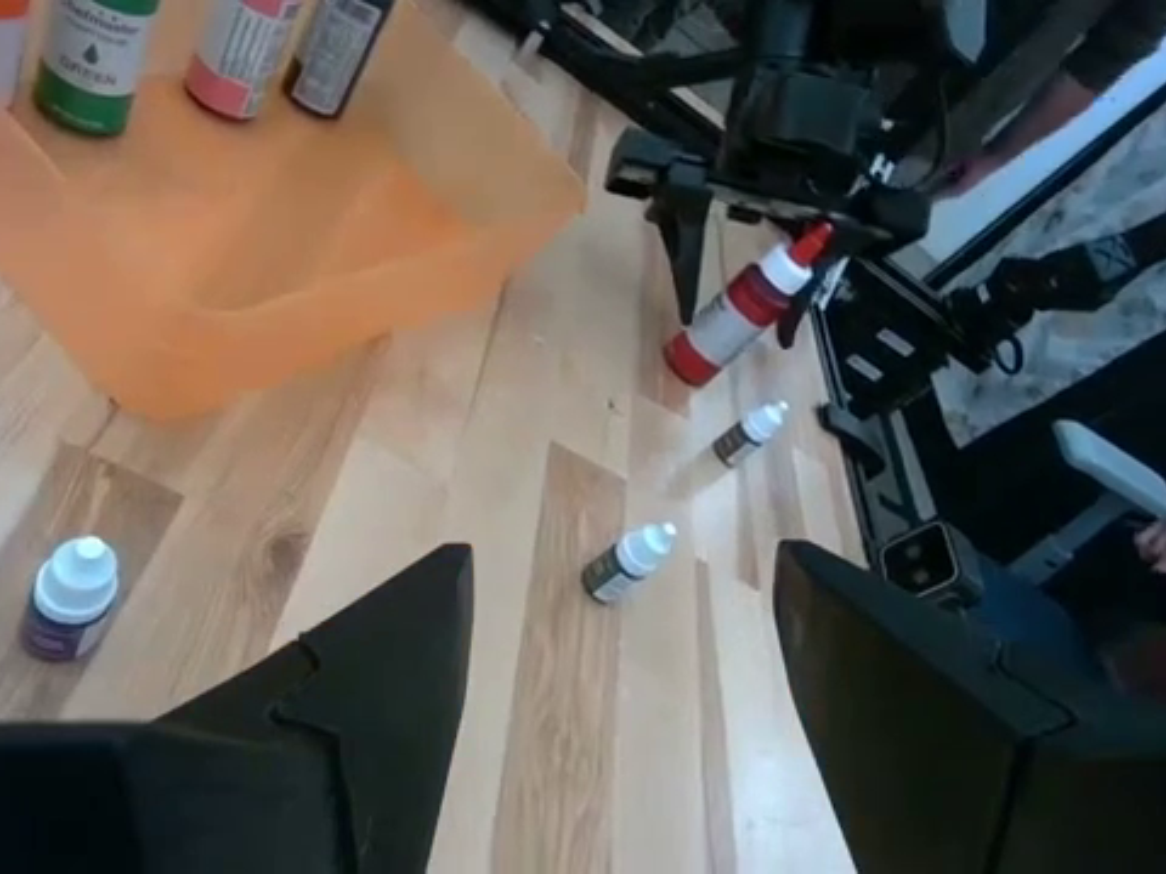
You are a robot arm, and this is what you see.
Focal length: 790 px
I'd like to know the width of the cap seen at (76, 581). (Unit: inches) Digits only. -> 0.7
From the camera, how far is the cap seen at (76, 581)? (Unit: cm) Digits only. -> 19.1
